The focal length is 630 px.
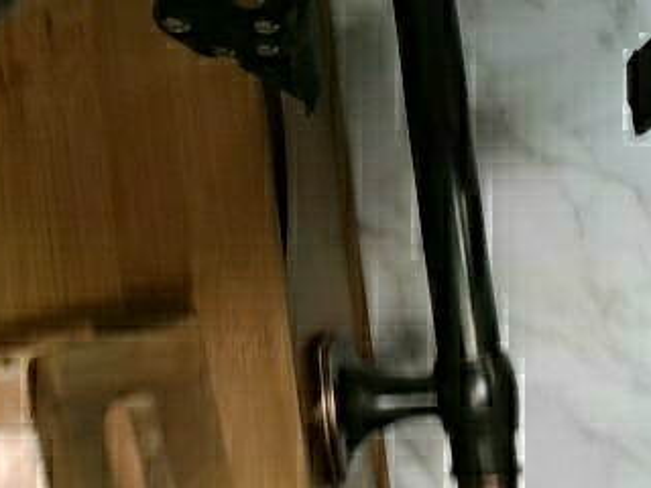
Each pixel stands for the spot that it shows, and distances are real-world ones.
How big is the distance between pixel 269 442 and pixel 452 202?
9.6 cm

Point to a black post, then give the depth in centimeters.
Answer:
(385, 391), 21.1 centimeters

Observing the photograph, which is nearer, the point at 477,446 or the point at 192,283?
the point at 192,283

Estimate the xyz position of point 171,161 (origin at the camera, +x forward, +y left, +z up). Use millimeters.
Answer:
(184, 44, 24)

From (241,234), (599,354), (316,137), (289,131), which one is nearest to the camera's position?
(241,234)

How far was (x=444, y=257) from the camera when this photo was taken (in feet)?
0.69

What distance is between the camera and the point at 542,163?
0.917 feet

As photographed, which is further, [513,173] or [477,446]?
[513,173]

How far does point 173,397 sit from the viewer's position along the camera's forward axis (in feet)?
0.52

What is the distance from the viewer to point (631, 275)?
0.886 feet

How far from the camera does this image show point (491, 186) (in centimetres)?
28.5

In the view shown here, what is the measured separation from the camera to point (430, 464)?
29.1 centimetres

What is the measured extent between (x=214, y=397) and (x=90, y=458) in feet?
0.17

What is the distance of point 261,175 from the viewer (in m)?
0.18

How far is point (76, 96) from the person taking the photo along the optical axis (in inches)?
7.55

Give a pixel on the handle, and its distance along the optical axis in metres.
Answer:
(446, 204), 0.209 metres

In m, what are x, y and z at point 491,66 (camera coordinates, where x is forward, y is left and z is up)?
(0.285, -0.076, 0.082)

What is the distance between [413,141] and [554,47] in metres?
0.11
